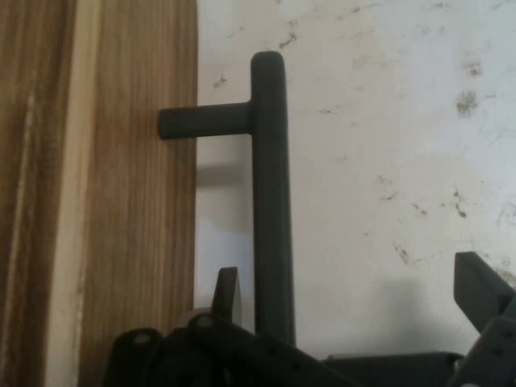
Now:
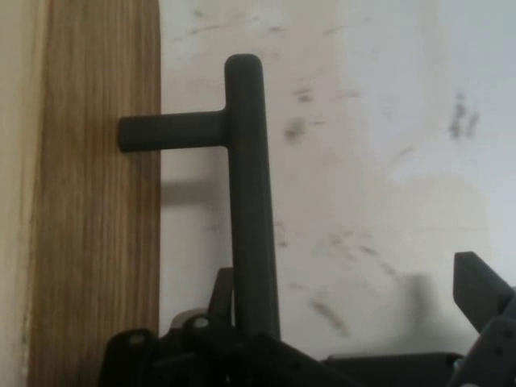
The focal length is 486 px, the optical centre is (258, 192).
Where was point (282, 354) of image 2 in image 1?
on the gripper
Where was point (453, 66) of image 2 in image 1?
out of view
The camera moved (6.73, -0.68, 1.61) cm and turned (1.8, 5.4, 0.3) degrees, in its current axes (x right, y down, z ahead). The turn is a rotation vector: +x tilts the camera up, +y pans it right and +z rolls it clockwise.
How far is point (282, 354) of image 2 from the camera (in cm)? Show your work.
Match in image 1: it moves with the camera, so can't triangulate
Depth ~ 10.5 cm
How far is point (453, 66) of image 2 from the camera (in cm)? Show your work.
Match in image 1: out of view, so can't triangulate
Depth ~ 24.9 cm
